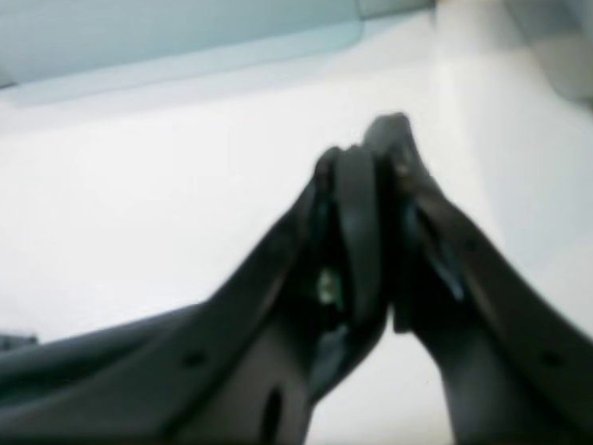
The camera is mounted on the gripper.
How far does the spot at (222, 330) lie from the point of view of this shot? Approximately 6.7 cm.
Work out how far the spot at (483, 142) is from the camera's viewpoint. Somewhere near 41.5 cm.
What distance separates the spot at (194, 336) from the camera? Roughly 6.7 cm.
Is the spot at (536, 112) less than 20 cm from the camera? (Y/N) N
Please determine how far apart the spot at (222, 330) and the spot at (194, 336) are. That's roughly 0.4 cm.
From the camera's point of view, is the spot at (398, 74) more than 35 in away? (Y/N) N
